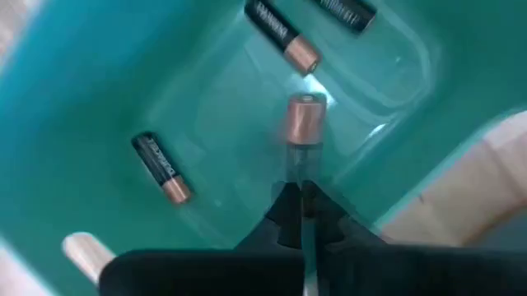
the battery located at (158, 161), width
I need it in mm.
14 mm
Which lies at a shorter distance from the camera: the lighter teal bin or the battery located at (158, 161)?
The lighter teal bin
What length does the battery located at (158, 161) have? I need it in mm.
49 mm
